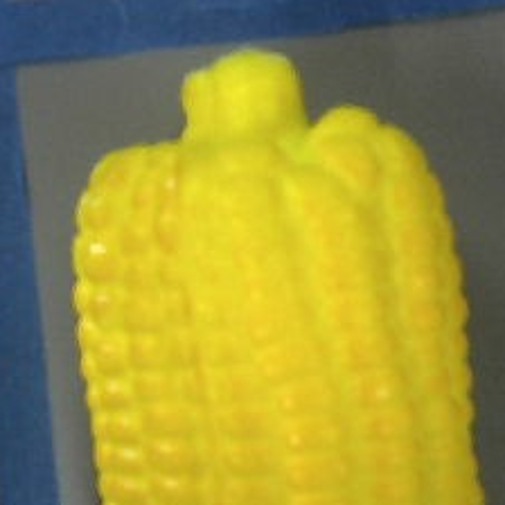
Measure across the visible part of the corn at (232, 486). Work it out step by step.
Real span ~ 4.6 cm
Endpoints: (103, 497), (473, 466)
Apparent span = sqrt((473 - 103)**2 + (497 - 466)**2) = 371 px
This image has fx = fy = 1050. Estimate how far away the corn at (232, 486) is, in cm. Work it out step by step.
Depth = focal length * real span / apparent span = 1050 * 4.6 / 371 = 13.0 cm
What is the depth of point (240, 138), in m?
0.124
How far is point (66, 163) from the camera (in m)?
0.162
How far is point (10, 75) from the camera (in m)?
0.161
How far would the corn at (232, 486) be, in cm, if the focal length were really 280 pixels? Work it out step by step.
Depth = focal length * real span / apparent span = 280 * 4.6 / 371 = 3.5 cm
